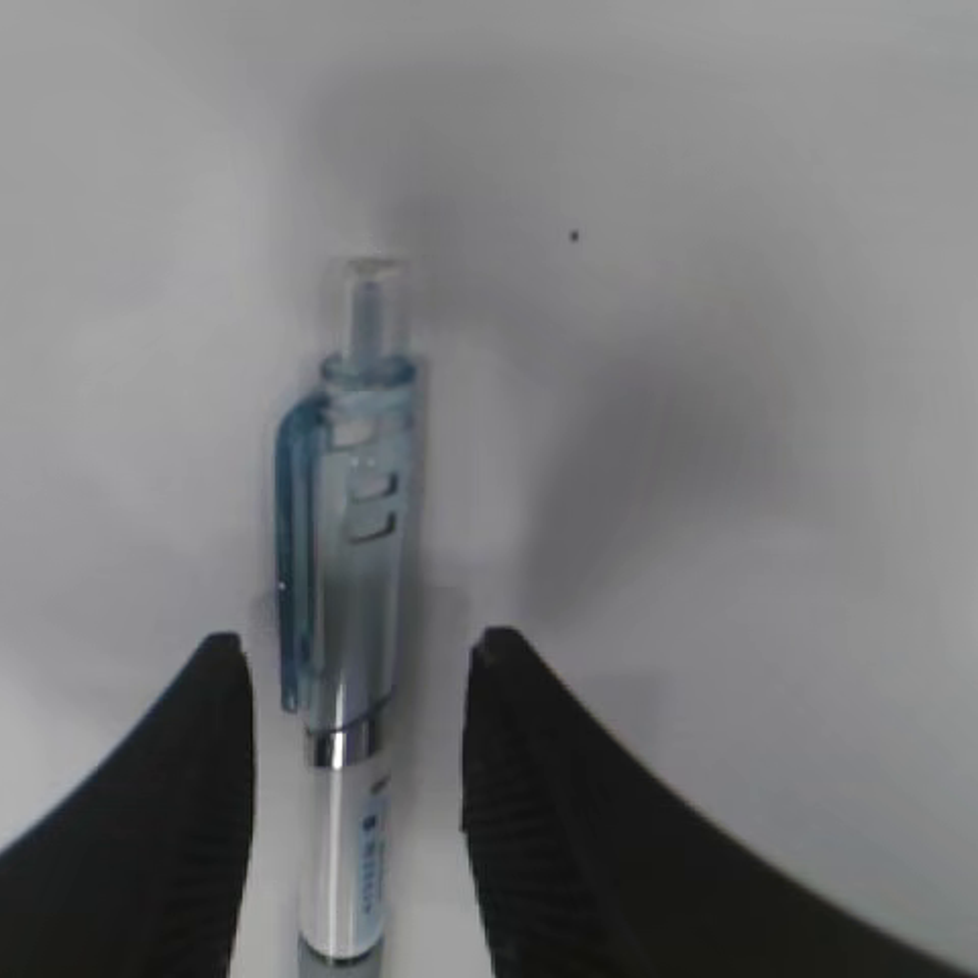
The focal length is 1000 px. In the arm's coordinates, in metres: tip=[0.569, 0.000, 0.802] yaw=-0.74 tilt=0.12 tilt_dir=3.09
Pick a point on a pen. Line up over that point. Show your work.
Pen: pixel (355, 673)
Spot straight below the gripper: (353, 654)
Offset right in the image: about 0.000 m
Offset up in the image: about -0.003 m
Image right, in the arm's axes = (cos(yaw), sin(yaw)) = (cos(-0.74), sin(-0.74)) = (0.738, -0.674)
Image up, in the arm's axes = (-sin(yaw), cos(yaw)) = (0.674, 0.738)
Move = offset right * image right + offset up * image up = 0.000 * (0.738, -0.674) + (-0.003) * (0.674, 0.738) = (-0.002, -0.002) m
Goal = tip + move = (0.569, 0.000) + (-0.002, -0.002) = (0.567, -0.002) m
Length of the move = sqrt((-0.002)^2 + (-0.002)^2) = 0.003 m
Lined up to begin with (within 0.02 m)? 0.003 < 0.02, so yes
